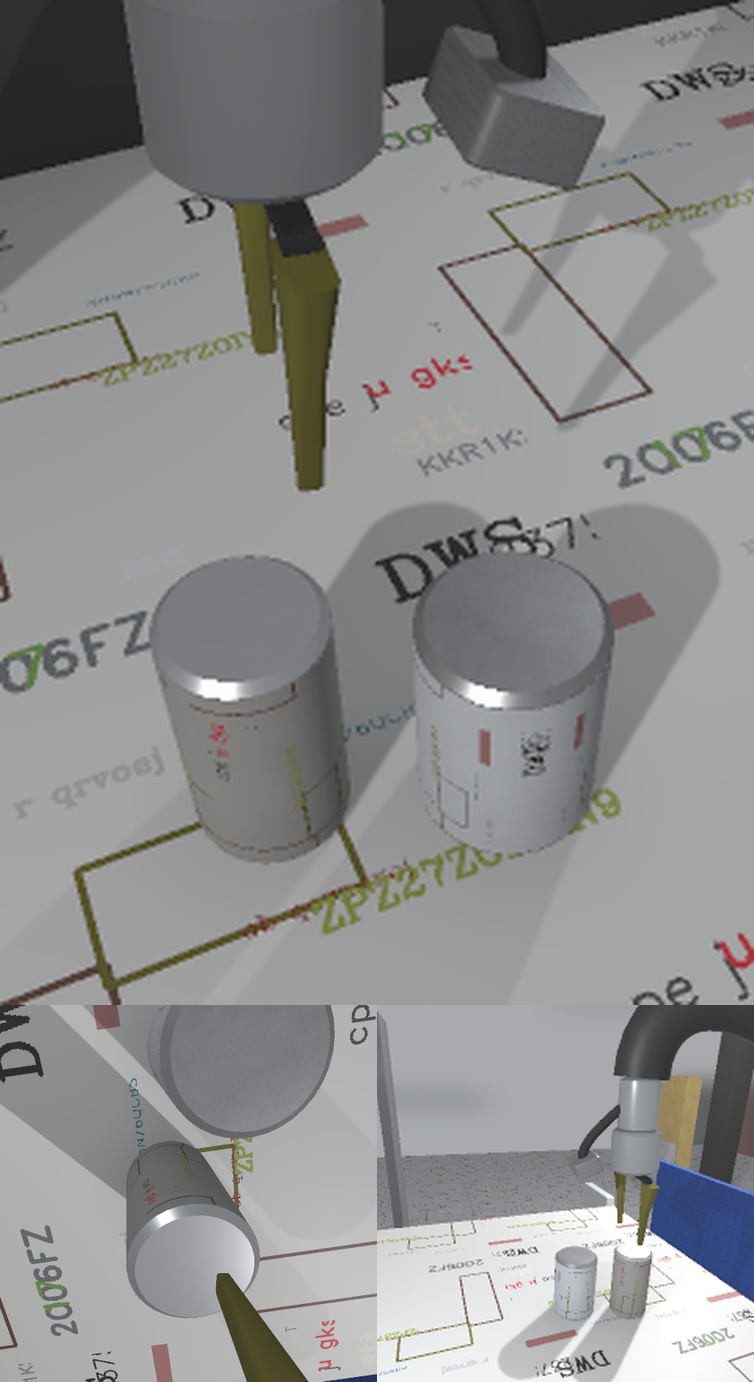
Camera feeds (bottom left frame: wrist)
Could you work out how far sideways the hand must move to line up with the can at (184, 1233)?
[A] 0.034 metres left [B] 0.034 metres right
B
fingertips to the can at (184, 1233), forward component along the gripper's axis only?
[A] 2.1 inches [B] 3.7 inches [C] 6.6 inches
A
